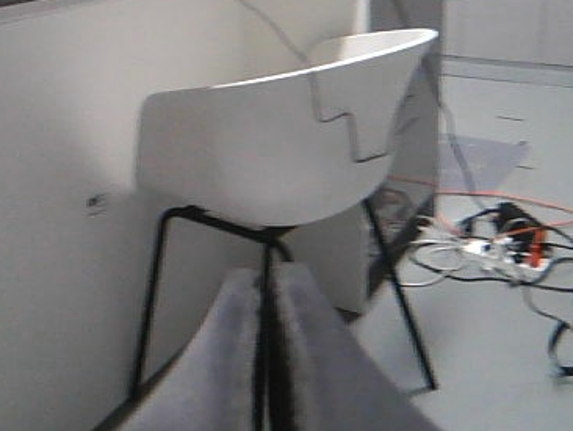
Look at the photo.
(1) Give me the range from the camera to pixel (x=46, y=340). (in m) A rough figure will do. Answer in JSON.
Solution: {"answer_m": 1.42}
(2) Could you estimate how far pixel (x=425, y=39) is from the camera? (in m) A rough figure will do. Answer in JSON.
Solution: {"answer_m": 1.34}
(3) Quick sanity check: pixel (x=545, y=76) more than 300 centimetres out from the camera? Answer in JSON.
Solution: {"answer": true}
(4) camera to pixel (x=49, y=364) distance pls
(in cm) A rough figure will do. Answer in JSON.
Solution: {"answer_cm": 145}
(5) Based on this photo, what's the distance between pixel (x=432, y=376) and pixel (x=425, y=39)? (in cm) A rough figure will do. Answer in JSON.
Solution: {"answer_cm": 76}
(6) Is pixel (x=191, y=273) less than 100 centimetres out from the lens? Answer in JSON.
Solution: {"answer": false}
